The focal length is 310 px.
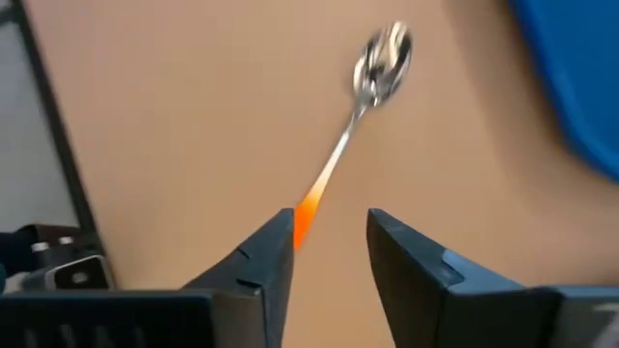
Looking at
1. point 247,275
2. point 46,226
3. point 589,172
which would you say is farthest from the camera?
point 46,226

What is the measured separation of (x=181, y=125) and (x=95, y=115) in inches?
3.18

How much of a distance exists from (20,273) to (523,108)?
0.383m

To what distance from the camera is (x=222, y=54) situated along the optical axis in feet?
0.802

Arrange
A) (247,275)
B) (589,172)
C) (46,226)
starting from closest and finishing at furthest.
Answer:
(247,275) → (589,172) → (46,226)

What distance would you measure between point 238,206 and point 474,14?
219mm

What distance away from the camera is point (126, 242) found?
263mm

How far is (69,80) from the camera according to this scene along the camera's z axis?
268mm

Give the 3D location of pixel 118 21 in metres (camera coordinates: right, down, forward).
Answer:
(-0.157, -0.127, 0.259)

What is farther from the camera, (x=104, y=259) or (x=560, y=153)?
(x=104, y=259)

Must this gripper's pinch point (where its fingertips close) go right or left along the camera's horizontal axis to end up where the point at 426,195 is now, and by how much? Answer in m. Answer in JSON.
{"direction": "right", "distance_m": 0.074}

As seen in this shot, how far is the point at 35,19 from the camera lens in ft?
0.892

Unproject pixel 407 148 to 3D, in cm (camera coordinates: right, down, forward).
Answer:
(7.2, -1.8, 22.4)

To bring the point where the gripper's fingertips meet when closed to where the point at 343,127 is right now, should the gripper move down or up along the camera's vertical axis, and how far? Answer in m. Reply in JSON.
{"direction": "up", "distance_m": 0.053}

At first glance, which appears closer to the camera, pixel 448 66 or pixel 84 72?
pixel 448 66

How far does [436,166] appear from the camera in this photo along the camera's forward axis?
0.726 feet

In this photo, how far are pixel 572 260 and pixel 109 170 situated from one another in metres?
0.354

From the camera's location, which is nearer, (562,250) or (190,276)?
(562,250)

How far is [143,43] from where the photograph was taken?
0.255 metres

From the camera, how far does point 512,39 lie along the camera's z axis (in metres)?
0.211

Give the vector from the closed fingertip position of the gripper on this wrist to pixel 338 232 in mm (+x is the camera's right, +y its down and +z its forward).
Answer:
(13, 25, 124)

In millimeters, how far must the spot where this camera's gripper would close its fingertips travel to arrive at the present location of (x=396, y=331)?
38

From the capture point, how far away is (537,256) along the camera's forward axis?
0.695 feet

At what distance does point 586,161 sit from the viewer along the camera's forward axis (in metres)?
0.205

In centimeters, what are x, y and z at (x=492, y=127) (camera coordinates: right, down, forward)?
(12.8, -3.2, 21.5)

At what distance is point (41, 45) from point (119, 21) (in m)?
0.079

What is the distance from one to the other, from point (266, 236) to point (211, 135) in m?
0.184
